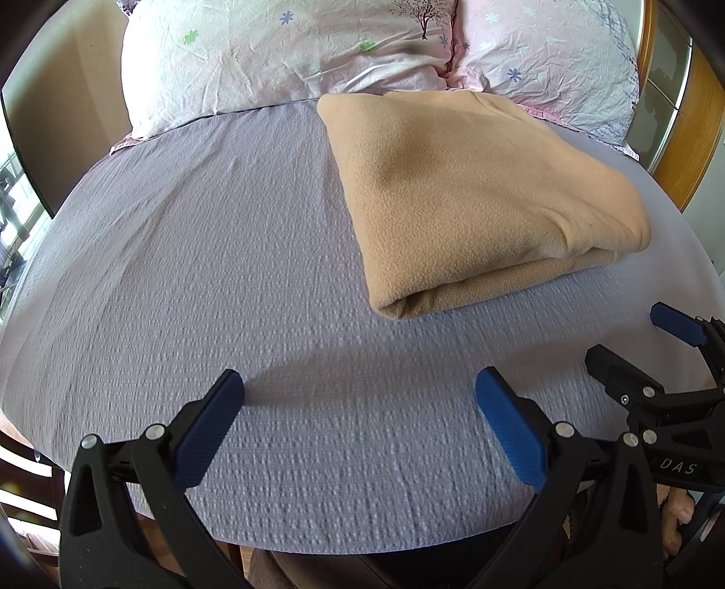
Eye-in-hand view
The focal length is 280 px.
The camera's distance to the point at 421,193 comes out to 12 centimetres.
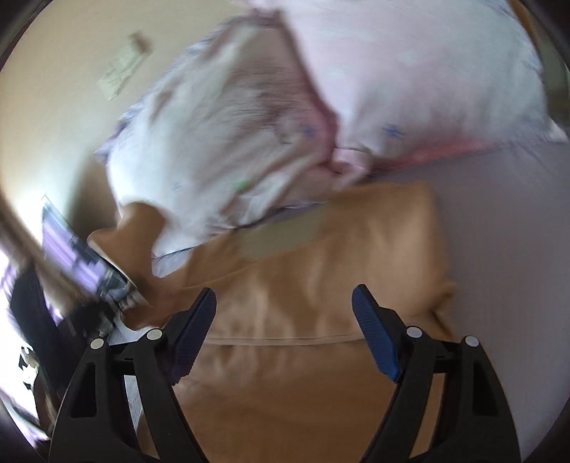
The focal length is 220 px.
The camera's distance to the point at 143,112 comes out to 28 centimetres.
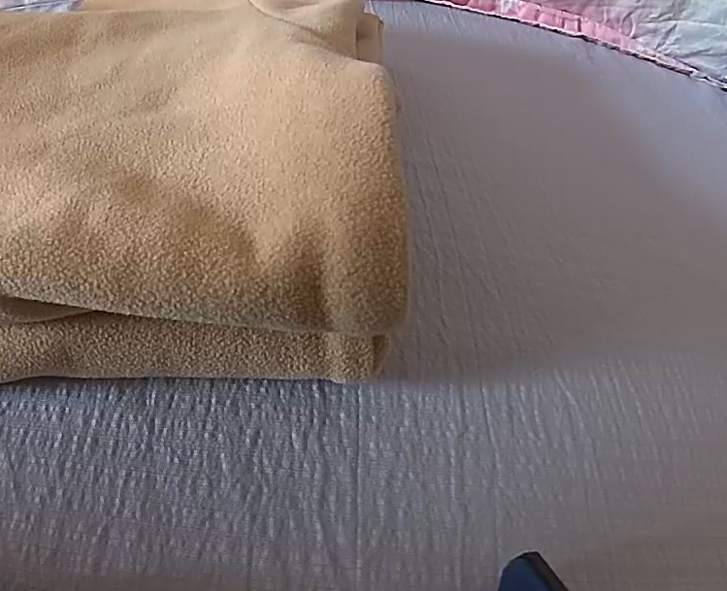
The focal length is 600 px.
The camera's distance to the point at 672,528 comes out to 13 centimetres.
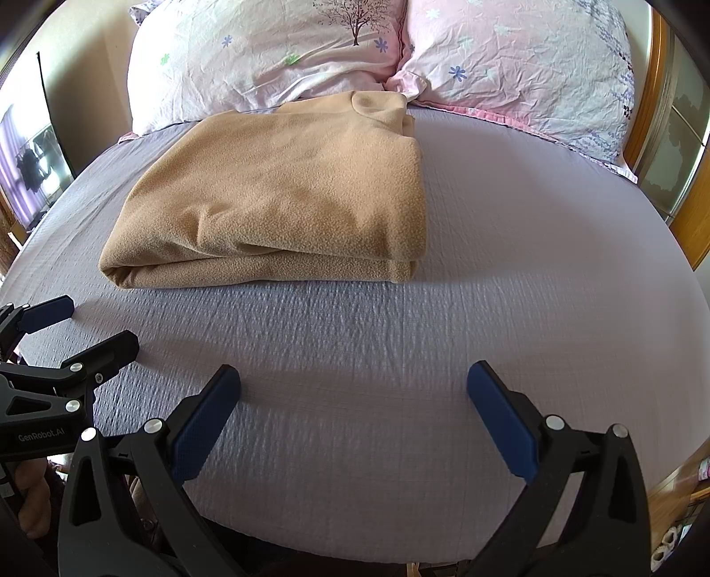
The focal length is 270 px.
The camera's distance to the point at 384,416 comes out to 10 centimetres.
